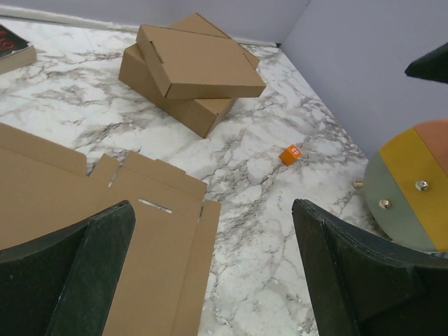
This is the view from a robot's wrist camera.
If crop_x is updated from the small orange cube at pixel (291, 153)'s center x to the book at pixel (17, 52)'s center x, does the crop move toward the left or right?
left
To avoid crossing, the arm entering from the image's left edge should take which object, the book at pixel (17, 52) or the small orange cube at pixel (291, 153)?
the book
